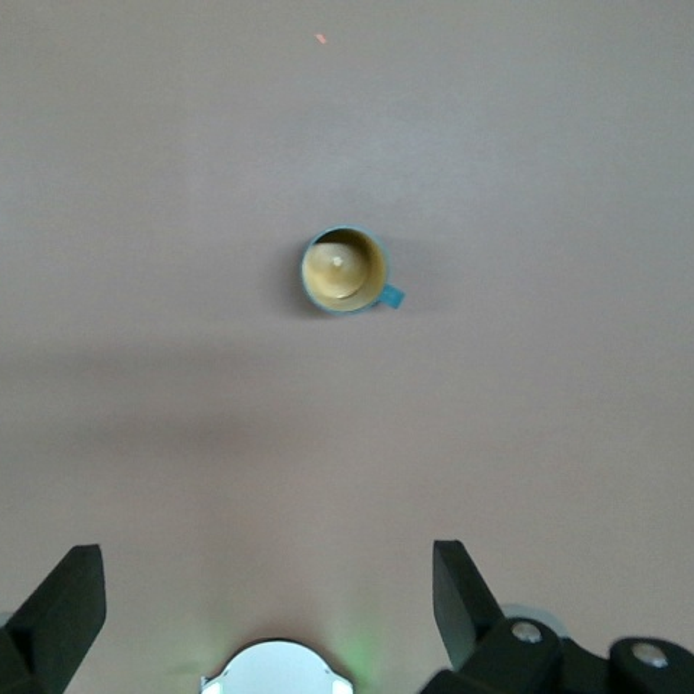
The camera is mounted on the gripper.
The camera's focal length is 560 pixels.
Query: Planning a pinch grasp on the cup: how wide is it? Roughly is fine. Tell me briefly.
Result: The estimated width of the cup is 92 millimetres.
